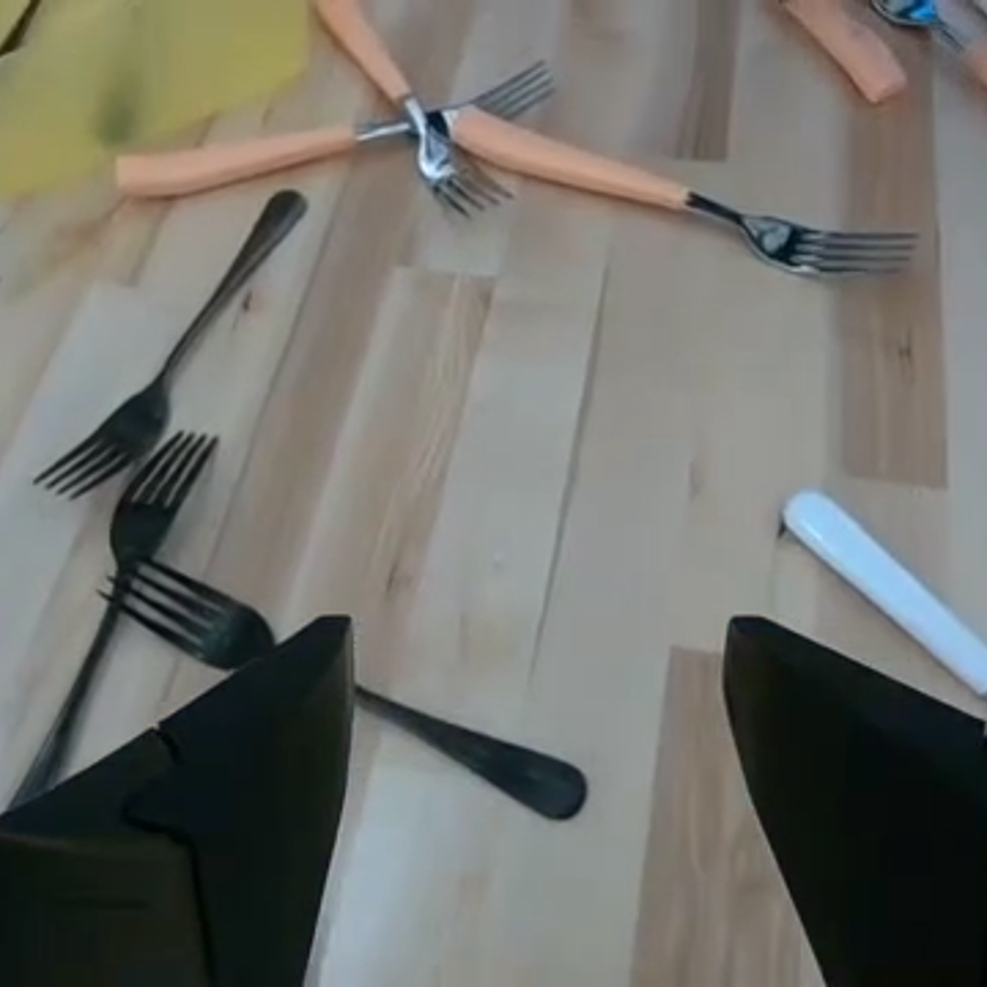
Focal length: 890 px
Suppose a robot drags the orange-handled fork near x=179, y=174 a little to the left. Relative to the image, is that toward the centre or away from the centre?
away from the centre
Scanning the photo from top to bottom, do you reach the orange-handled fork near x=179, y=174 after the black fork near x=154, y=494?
no
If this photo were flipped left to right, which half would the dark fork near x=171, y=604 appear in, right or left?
right
